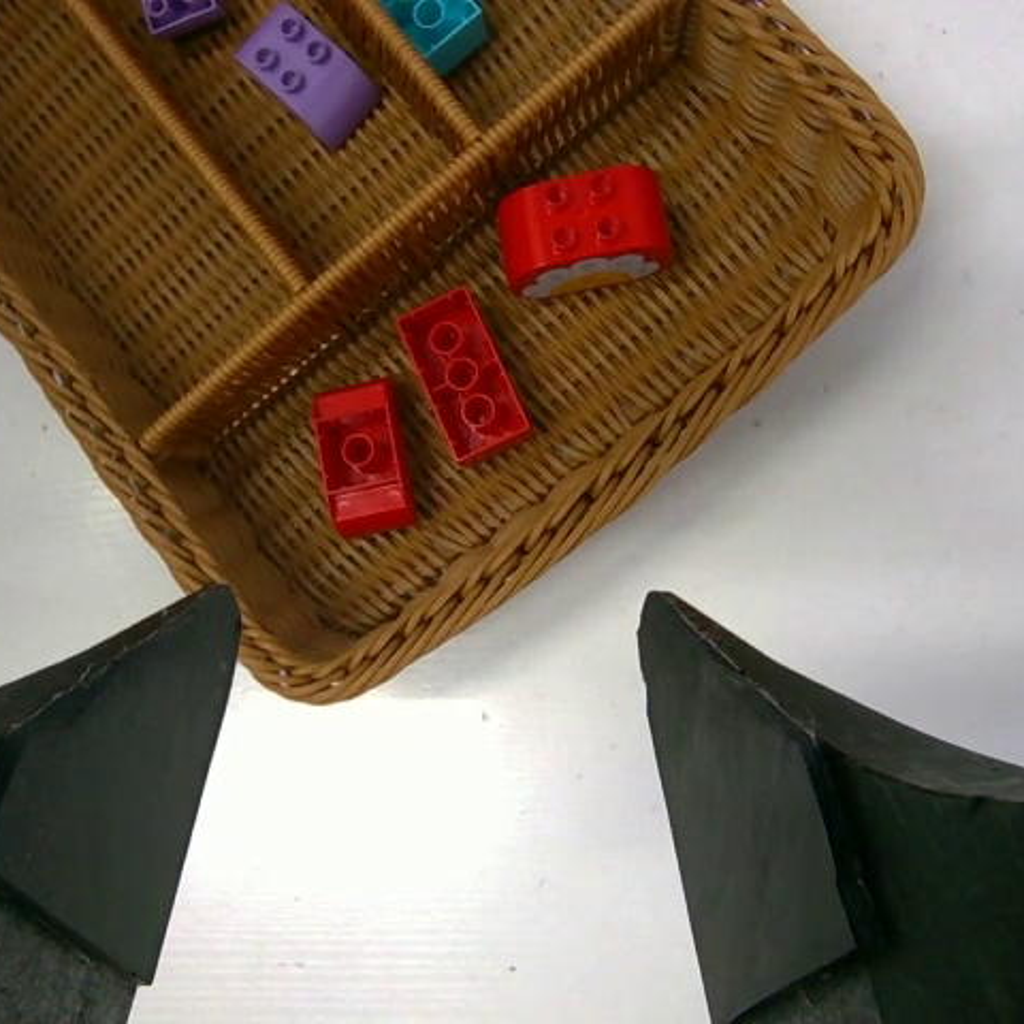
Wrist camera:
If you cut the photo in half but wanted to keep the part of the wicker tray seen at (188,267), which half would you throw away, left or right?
Right.
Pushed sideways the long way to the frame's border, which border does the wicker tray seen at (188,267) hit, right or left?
Right.
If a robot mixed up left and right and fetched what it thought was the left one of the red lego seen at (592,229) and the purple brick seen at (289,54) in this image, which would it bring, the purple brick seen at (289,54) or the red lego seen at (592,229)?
The red lego.
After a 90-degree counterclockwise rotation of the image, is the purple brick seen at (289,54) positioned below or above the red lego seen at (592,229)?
Below.
